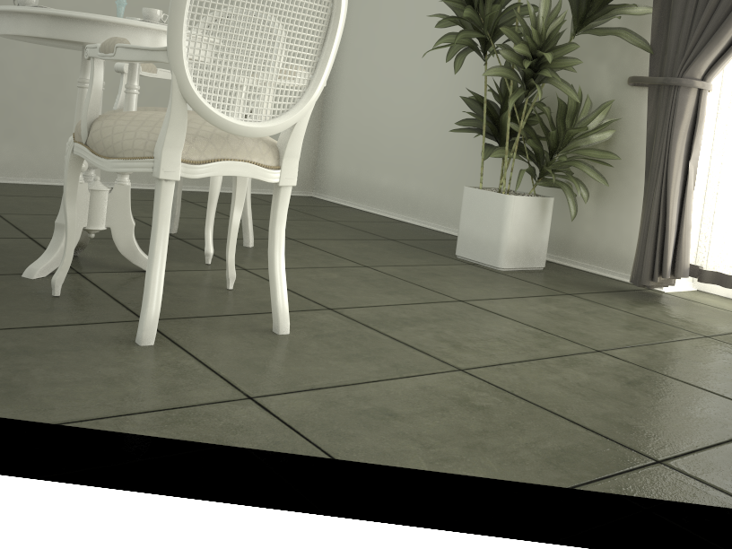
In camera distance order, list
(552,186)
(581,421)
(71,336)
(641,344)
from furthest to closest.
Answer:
(552,186), (641,344), (71,336), (581,421)

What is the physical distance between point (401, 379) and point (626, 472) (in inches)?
23.0

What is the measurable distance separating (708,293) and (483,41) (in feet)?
5.29

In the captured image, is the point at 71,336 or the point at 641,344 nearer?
the point at 71,336

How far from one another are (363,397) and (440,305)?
1.05 metres

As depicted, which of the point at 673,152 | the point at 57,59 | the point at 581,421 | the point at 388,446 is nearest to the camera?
the point at 388,446

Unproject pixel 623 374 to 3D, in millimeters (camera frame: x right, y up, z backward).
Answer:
(718, -276, -2245)

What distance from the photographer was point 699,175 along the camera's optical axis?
3.47 m

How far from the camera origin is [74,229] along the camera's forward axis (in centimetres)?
231

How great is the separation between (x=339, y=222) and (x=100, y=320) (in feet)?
8.50

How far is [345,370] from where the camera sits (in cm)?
199

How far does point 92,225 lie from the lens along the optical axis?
2.68 meters

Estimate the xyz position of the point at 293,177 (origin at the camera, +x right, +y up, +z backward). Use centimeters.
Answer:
(-20, 27, -217)

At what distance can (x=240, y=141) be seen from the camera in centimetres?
207

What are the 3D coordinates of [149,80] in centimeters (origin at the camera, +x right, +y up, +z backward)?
(-141, 125, -504)

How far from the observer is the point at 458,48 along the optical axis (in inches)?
160

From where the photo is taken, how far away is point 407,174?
5.10m

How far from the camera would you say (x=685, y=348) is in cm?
262

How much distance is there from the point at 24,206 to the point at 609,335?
2814mm

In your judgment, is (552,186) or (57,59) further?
(57,59)

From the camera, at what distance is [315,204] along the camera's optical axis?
5.42m

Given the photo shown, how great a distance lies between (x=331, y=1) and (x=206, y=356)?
3.15 ft
